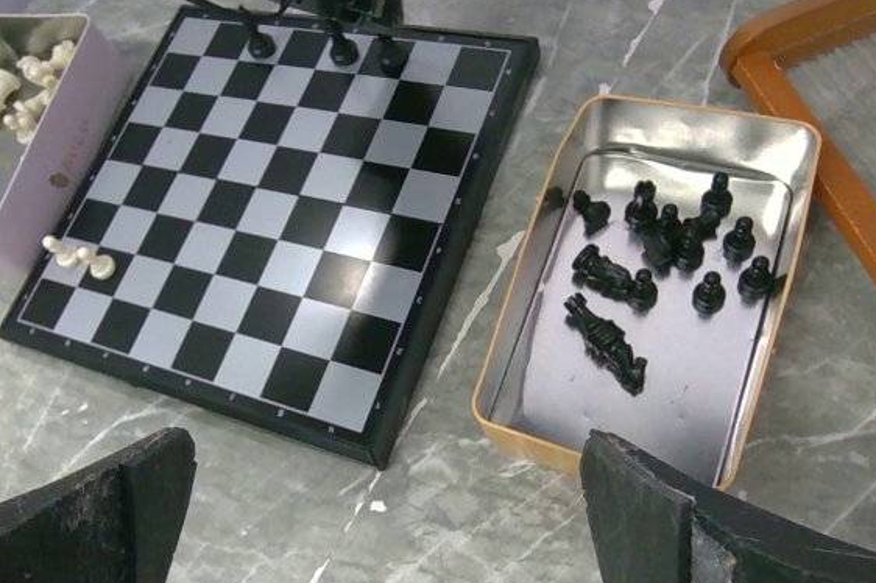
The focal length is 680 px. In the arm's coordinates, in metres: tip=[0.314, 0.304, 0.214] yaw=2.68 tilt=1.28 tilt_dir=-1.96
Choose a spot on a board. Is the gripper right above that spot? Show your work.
Board: pixel (276, 204)
Spot straight below the gripper: (497, 560)
Error right in the image ≈ -0.124 m
Error up in the image ≈ 0.214 m
Image right, in the arm's axes = (cos(yaw), sin(yaw)) = (cos(2.68), sin(2.68)) = (-0.895, 0.445)
Image up, in the arm's axes = (-sin(yaw), cos(yaw)) = (-0.445, -0.895)
Move = error right · image right + error up · image up = -0.124 · (-0.895, 0.445) + 0.214 · (-0.445, -0.895) = (0.016, -0.247) m
Goal = tip + move = (0.314, 0.304) + (0.016, -0.247) = (0.330, 0.057) m
Length of the move = √(0.016² + (-0.247)²) = 0.248 m
Lined up (within 0.02 m)? 0.248 ≥ 0.02, so no
